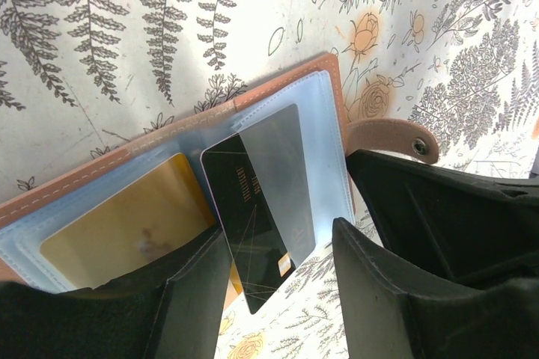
lateral offset of the gold card from the gripper fingers, in cm? -> Just about 4.8 centimeters to the left.
